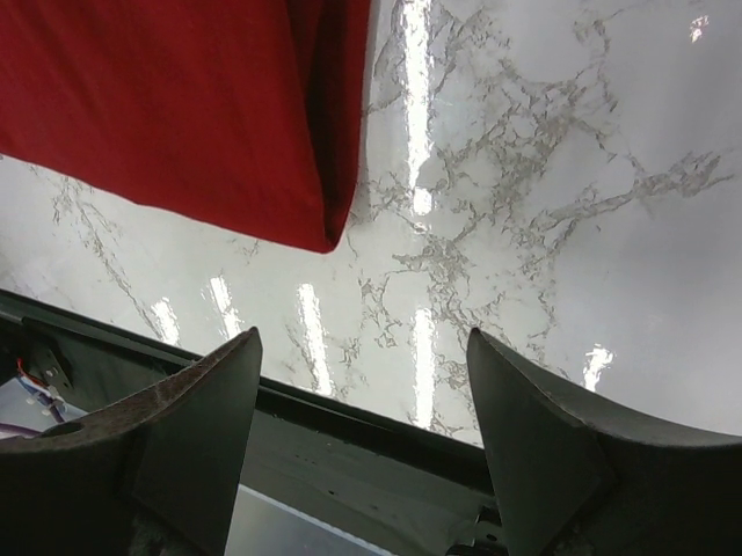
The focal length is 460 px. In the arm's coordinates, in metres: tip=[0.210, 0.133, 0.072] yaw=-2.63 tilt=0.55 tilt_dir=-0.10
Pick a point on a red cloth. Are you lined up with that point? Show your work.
Red cloth: pixel (212, 112)
Going straight down, the gripper lands at: (429, 256)
Gap right in the image ≈ -0.099 m
Gap up in the image ≈ 0.054 m
Image right, in the arm's axes = (cos(yaw), sin(yaw)) = (cos(-2.63), sin(-2.63)) = (-0.872, -0.490)
Image up, in the arm's axes = (-sin(yaw), cos(yaw)) = (0.490, -0.872)
Move = gap right * image right + gap up * image up = -0.099 * (-0.872, -0.490) + 0.054 * (0.490, -0.872) = (0.113, 0.001) m
New position = tip + move = (0.210, 0.133) + (0.113, 0.001) = (0.323, 0.134) m
Length of the move = sqrt(0.113^2 + 0.001^2) = 0.113 m
Lined up (within 0.02 m)? 0.113 >= 0.02, so no
